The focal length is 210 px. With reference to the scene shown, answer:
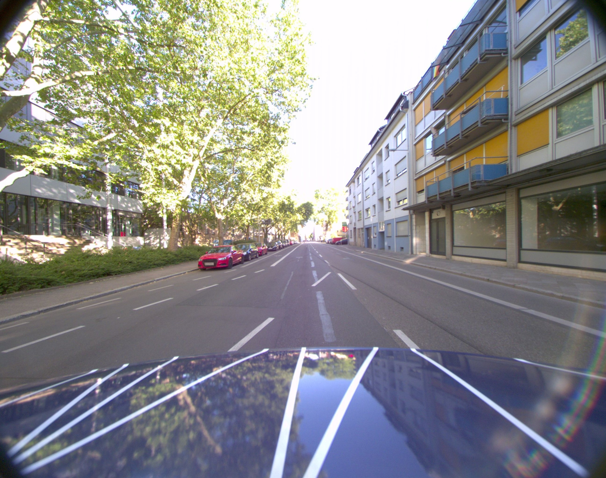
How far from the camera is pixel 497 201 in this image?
9.76 meters

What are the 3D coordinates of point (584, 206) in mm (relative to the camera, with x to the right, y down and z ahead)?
(16671, -2072, 12645)

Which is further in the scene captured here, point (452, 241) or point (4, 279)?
point (452, 241)

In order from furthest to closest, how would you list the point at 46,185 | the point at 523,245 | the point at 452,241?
the point at 46,185 > the point at 452,241 > the point at 523,245

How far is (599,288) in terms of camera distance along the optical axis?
19.9 feet

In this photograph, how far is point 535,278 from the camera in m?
7.56

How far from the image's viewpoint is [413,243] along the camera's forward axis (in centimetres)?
1747

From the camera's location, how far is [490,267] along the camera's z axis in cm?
1016

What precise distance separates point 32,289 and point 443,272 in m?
15.5

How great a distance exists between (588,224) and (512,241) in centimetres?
899

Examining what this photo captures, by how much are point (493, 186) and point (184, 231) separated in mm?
45341

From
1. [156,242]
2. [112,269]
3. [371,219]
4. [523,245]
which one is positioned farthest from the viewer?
[156,242]

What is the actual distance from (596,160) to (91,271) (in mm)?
17140

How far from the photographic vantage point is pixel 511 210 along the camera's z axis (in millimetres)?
9006

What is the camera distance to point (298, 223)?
239ft

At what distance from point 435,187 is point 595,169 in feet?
19.2

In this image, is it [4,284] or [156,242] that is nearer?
[4,284]

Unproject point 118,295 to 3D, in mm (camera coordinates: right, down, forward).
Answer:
(-6524, 1912, 7479)

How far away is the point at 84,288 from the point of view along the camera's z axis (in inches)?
319

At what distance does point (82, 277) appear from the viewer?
8.26 m

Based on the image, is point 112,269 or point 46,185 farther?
point 46,185

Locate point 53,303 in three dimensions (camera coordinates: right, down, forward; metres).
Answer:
(-7.36, 1.82, 6.25)

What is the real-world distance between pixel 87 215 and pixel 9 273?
27.7m
